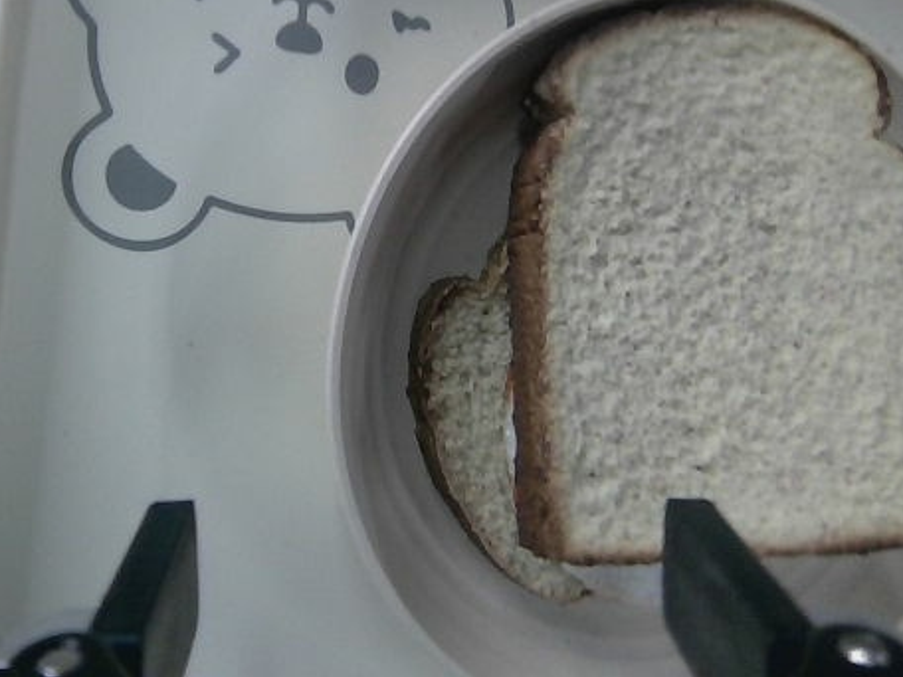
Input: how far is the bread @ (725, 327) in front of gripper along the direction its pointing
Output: Approximately 0.063 m
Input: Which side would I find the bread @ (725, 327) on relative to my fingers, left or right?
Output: Right
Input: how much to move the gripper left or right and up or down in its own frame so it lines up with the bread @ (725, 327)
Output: Right by 0.076 m; up by 0.022 m
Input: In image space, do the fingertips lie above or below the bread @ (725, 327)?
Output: Below
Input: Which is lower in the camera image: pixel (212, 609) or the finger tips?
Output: Pixel (212, 609)
